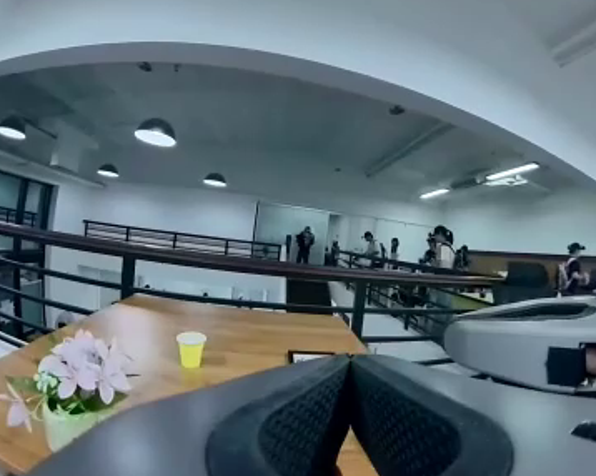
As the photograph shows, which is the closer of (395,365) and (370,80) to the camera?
(395,365)

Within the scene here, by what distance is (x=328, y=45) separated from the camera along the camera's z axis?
1.357m

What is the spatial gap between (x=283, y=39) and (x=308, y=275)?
143.2 cm

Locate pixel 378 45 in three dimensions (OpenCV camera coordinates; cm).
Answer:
(49.4, -130.7, 139.5)

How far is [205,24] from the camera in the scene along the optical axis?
1.288m

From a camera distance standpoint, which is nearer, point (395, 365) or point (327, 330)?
point (395, 365)

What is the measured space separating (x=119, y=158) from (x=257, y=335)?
6127 millimetres

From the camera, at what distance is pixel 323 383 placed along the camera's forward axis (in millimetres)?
90

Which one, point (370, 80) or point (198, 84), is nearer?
point (370, 80)

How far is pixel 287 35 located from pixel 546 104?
2.536m

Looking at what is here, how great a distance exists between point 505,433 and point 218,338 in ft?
2.981

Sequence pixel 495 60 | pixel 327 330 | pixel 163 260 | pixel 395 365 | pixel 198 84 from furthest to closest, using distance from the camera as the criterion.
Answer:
pixel 198 84, pixel 495 60, pixel 163 260, pixel 327 330, pixel 395 365

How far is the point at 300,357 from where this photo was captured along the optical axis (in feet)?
2.442

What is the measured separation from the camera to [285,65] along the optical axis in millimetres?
1411

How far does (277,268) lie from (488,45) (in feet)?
8.392

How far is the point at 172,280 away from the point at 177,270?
0.270m

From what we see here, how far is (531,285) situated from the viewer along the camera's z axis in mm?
1280

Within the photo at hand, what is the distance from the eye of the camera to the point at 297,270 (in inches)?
53.36

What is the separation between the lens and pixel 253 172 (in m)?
5.250

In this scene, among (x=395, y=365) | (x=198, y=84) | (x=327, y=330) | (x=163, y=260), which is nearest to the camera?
(x=395, y=365)

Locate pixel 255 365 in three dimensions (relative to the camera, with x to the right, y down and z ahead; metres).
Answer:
(-0.129, 0.360, 0.682)

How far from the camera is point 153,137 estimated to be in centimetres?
291.2

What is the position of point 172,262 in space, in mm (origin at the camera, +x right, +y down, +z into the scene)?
(-664, 125, 1300)
